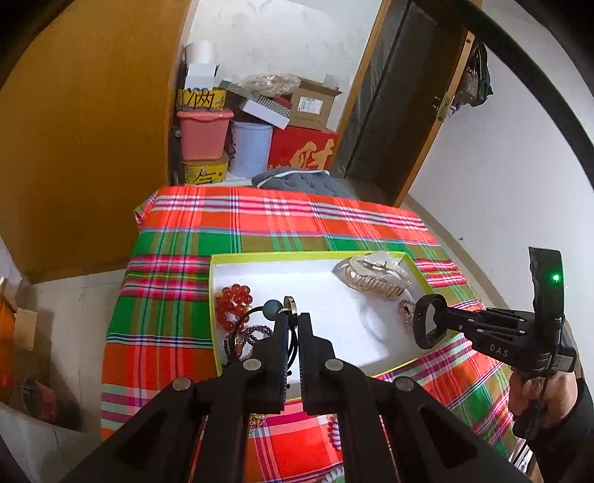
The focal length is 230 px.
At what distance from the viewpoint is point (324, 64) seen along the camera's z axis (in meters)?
0.81

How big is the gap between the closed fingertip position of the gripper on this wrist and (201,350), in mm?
109

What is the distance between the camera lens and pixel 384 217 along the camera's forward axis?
456mm

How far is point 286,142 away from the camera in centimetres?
101.9

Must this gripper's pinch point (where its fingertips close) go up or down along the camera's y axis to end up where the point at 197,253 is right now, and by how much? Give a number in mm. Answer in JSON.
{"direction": "up", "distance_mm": 42}

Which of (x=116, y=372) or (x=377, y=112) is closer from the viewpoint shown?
(x=116, y=372)

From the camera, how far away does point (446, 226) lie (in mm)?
1607

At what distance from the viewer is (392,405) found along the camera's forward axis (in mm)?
57

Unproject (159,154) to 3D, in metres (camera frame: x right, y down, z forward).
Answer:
(-0.381, -0.294, 0.509)

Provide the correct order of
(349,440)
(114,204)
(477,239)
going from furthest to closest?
(477,239), (114,204), (349,440)

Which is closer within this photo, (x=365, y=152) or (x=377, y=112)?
(x=377, y=112)

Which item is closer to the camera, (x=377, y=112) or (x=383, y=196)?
(x=377, y=112)

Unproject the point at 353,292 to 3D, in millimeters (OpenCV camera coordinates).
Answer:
(74, 41, 280)

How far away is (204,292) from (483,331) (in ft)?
0.91

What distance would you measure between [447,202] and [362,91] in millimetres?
1124

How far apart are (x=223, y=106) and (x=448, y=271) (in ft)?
3.04

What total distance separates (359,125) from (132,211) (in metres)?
1.68

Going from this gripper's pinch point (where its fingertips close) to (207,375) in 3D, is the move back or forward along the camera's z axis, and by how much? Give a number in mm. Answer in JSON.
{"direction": "forward", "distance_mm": 37}

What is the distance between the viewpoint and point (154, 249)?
0.808 ft

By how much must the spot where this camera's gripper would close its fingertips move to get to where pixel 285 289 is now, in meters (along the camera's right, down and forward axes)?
(-0.010, -0.001, 0.125)

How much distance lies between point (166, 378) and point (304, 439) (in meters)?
0.13

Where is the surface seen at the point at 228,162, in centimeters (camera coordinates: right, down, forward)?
(-30.4, -44.9, 95.8)

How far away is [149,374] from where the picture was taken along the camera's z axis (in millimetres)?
149

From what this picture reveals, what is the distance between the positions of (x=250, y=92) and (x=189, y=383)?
3.213ft

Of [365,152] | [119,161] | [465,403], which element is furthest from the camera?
[365,152]

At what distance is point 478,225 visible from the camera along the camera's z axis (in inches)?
52.16

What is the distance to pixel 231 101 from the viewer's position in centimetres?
73.6
